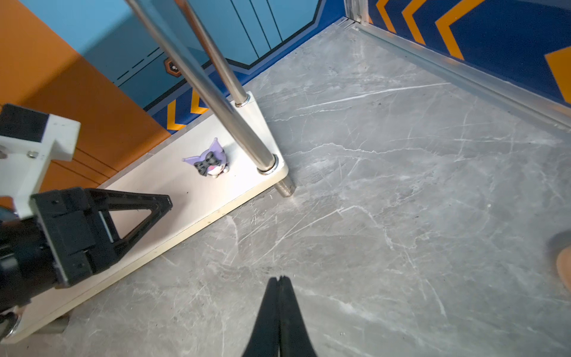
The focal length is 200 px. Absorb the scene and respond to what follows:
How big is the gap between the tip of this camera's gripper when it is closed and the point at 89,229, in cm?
15.6

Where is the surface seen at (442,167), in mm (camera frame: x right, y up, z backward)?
(190, 7, -233)

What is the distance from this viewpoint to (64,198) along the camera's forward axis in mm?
148

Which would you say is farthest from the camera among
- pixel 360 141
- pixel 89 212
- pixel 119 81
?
pixel 119 81

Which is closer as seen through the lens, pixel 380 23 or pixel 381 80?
pixel 381 80

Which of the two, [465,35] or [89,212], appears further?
[465,35]

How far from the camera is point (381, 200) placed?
242 mm

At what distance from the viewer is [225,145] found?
0.313 meters

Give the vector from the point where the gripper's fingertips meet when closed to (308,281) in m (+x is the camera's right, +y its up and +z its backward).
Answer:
(0.033, -0.064, -0.136)

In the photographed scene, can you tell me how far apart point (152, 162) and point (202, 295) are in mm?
246

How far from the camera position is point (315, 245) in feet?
0.814

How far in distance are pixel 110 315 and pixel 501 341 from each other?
487 millimetres

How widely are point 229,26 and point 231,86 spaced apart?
0.770 ft

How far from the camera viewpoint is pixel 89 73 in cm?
43.8

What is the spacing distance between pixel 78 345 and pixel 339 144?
1.678ft

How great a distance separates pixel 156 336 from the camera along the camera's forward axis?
274mm

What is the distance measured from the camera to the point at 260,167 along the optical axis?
0.244 m

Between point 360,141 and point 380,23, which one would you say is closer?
point 360,141

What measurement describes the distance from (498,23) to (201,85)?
0.406m

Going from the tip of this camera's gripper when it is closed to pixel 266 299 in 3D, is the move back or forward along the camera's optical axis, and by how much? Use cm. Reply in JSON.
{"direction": "back", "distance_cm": 1.7}

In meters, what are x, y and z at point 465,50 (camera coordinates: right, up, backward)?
(0.312, 0.194, -0.334)

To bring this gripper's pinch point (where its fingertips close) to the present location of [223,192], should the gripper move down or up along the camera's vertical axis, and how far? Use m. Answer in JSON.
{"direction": "up", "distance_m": 0.029}

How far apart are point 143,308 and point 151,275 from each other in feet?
0.143

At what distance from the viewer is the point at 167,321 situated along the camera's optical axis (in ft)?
0.915

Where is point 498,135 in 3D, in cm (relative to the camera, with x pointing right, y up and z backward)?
(24.8, 4.1, -22.5)

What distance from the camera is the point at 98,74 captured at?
444 mm

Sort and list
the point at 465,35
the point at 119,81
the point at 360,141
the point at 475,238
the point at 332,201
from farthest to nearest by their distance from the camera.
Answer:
the point at 119,81 > the point at 465,35 > the point at 360,141 > the point at 332,201 > the point at 475,238
